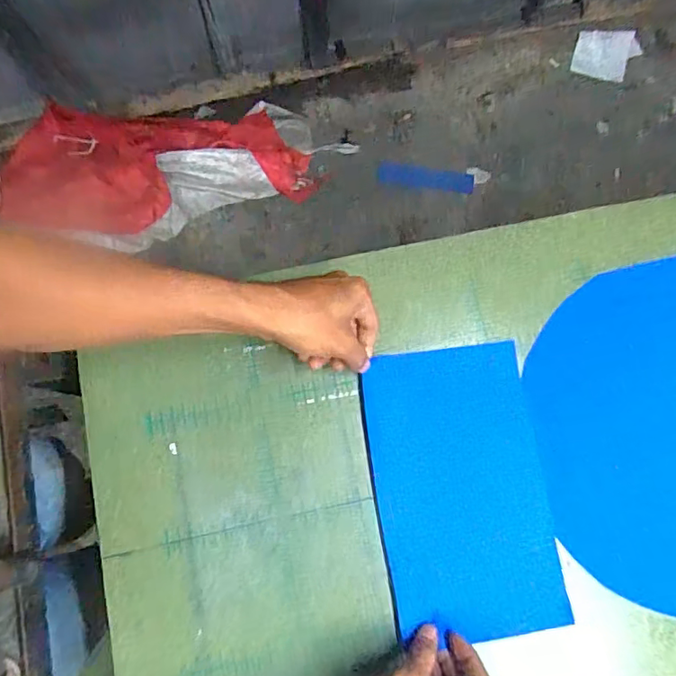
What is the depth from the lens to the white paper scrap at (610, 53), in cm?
152.7
